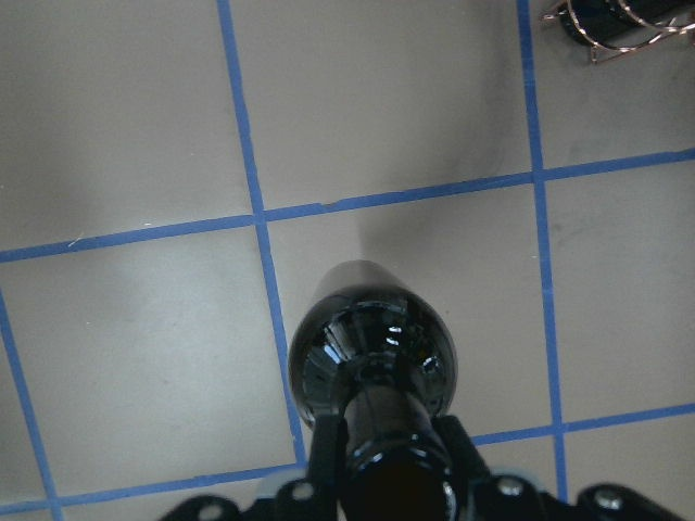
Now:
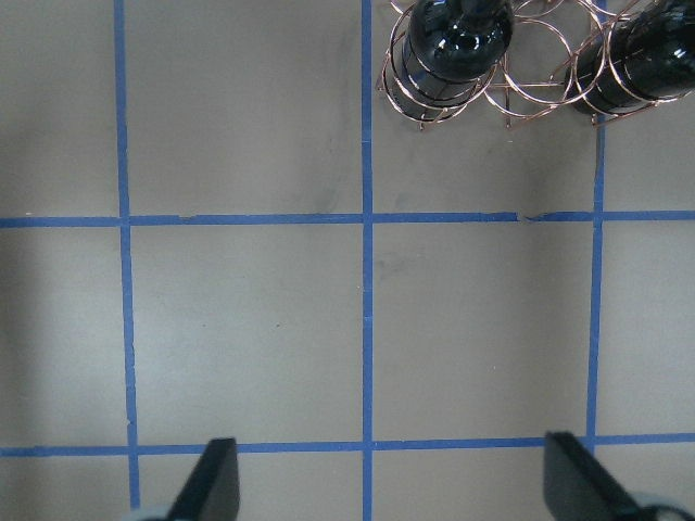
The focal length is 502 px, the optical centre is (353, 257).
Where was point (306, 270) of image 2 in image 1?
[472, 246]
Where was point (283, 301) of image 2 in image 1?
[450, 284]
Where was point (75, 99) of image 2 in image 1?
[183, 82]
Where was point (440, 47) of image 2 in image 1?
out of view
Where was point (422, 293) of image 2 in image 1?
[608, 254]
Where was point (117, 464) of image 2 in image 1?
hidden
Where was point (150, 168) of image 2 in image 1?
[281, 153]
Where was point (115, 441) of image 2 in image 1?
[280, 460]
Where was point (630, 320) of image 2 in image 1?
out of view
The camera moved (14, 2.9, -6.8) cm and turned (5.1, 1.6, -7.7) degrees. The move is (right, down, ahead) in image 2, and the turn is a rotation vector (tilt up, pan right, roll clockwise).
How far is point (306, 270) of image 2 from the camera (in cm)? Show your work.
Match in image 1: (472, 246)
Lens distortion: small
Without the rotation = (472, 246) rotated by (-5.1, -1.6, 7.7) degrees = (455, 306)
Shift in x = 455 - 306 = 149 px
Pixels from centre = 455 - 353 = 102 px
Depth = (focal length · move right - pixels from centre · move ahead) / shift = (502 · 14 - 102 · (-6.8)) / 149 = (7028 - (-693.6)) / 149 = 7721.6 / 149 = 51.8 cm
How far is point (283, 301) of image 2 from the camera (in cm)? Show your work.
Match in image 1: (450, 284)
Lens distortion: small
Without the rotation = (450, 284) rotated by (-5.1, -1.6, 7.7) degrees = (429, 341)
Shift in x = 429 - 283 = 146 px
Pixels from centre = 429 - 353 = 76 px
Depth = (focal length · move right - pixels from centre · move ahead) / shift = (502 · 14 - 76 · (-6.8)) / 146 = (7028 - (-516.8)) / 146 = 7544.8 / 146 = 51.7 cm
